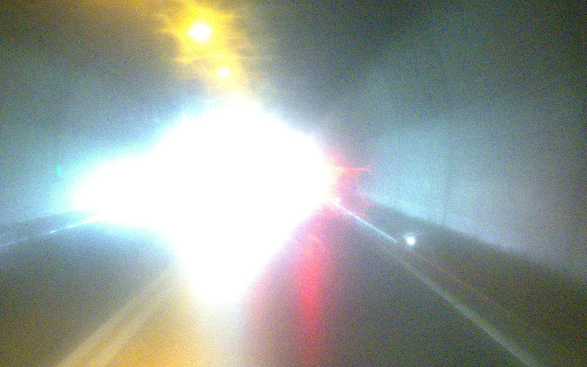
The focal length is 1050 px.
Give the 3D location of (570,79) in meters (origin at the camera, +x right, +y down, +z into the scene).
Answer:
(3.71, -1.33, 13.90)

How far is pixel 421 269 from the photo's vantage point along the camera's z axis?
1574cm

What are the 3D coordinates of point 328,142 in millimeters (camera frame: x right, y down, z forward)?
(923, -924, 25921)

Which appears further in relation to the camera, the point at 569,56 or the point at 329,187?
the point at 329,187

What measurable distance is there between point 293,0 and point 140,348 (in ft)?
44.3

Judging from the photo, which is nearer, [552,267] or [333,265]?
[552,267]

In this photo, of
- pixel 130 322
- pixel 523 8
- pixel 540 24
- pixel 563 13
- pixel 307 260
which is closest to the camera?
pixel 130 322

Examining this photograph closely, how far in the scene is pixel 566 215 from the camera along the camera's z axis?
548 inches

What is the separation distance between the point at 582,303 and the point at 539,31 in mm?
5062

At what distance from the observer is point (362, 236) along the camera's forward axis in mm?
25820

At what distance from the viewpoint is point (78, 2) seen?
70.3ft

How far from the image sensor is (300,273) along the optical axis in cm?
2572

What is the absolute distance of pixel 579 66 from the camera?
1310 centimetres

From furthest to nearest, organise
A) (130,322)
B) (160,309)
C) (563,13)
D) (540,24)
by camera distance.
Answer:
1. (540,24)
2. (563,13)
3. (160,309)
4. (130,322)

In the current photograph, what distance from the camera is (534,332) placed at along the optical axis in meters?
9.41

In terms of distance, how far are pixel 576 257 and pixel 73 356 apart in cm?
677

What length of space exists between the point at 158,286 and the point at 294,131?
12.7m

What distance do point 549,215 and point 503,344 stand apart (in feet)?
18.8

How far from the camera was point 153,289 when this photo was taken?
12.8m

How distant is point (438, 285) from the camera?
13.6m

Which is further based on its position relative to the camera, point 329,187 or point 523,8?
point 329,187

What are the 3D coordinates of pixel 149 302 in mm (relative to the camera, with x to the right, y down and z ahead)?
(-1610, 1380, 11918)

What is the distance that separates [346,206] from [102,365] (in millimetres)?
17936
